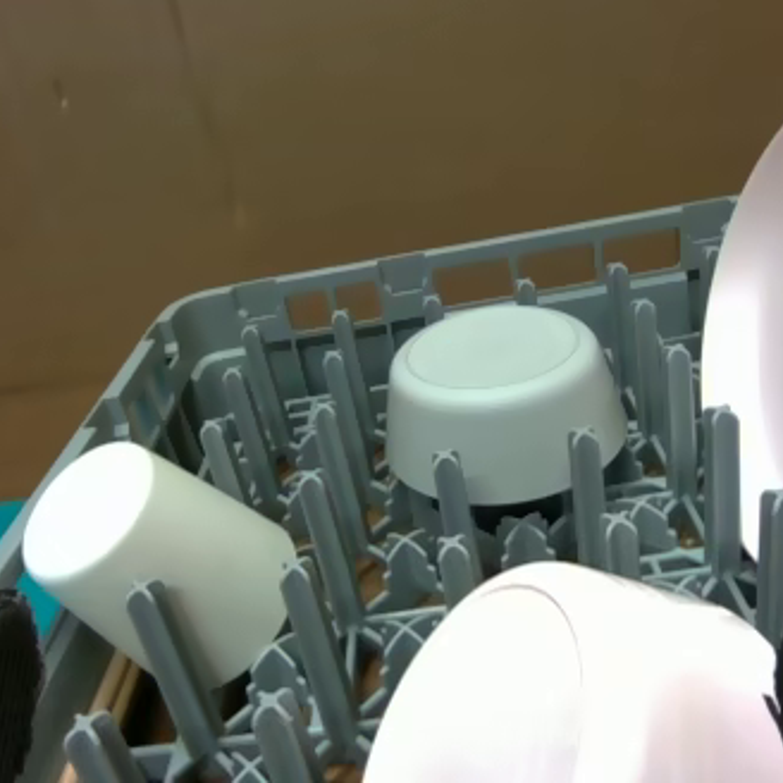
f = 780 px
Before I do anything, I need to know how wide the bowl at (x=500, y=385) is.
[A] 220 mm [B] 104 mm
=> [B]
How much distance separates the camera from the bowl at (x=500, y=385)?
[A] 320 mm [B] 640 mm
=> [A]
